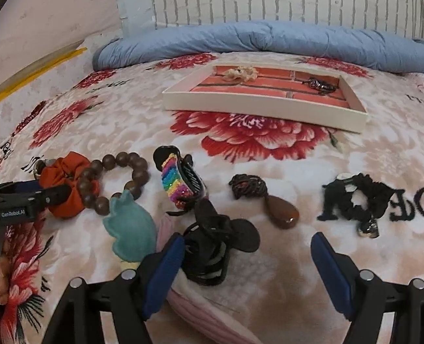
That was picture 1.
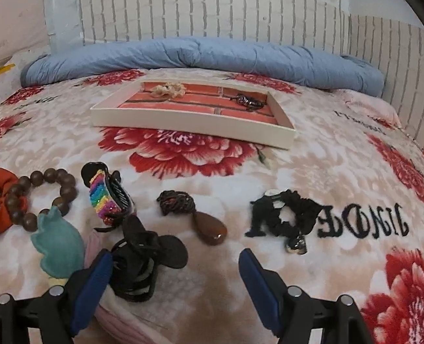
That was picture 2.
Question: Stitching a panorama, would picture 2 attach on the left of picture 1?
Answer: no

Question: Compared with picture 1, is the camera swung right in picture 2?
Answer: yes

